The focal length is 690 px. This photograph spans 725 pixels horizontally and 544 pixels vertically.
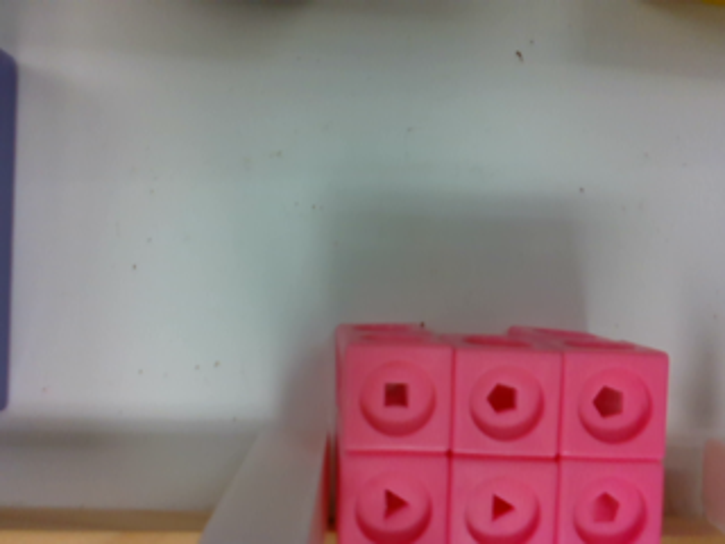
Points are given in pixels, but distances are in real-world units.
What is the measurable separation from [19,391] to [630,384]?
13.0 centimetres

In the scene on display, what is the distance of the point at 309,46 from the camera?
0.162 meters

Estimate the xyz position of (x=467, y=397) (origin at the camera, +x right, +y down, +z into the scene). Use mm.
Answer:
(19, 23, 125)

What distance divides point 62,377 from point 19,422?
0.045 feet

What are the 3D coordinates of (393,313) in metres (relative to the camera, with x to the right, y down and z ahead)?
(0.007, 0.010, 0.164)

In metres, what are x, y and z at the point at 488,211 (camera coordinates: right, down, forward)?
(0.030, -0.014, 0.165)

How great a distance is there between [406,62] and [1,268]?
0.102m

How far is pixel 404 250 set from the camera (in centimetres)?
16.4

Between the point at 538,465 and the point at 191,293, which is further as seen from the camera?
the point at 191,293

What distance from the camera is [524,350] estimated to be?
0.416ft

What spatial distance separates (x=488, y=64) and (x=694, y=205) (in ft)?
0.197

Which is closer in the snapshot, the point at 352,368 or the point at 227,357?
the point at 352,368

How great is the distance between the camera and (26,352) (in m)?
0.158

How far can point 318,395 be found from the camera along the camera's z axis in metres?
0.163

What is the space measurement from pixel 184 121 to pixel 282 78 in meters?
0.024

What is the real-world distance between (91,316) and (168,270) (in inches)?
0.79

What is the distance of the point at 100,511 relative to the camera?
159 millimetres

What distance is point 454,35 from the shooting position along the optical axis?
164mm

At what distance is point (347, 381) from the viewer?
124 mm

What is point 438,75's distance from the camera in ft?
0.537

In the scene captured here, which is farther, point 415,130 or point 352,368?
point 415,130
